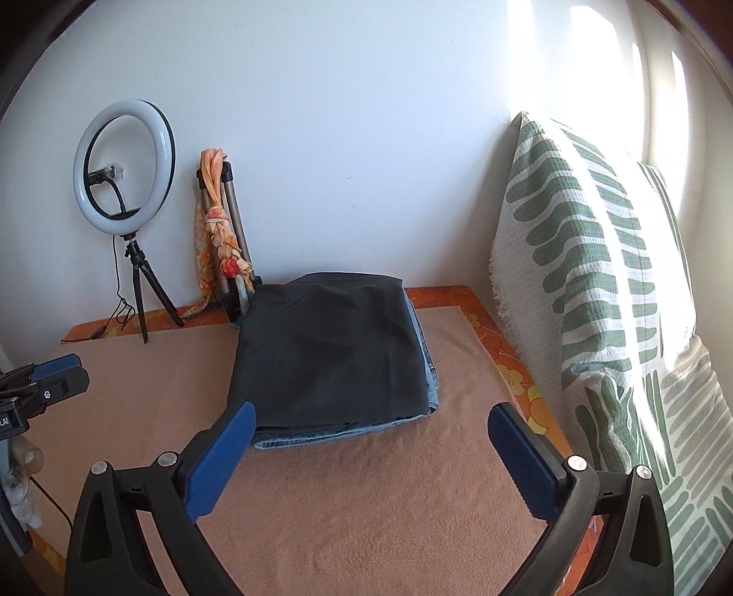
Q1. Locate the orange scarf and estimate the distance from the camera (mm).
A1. <220, 220>, 378 millimetres

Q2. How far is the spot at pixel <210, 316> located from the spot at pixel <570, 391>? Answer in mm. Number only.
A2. 659

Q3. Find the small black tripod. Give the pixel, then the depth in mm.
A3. <138, 256>, 388 millimetres

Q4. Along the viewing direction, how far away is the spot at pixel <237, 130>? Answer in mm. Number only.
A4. 365

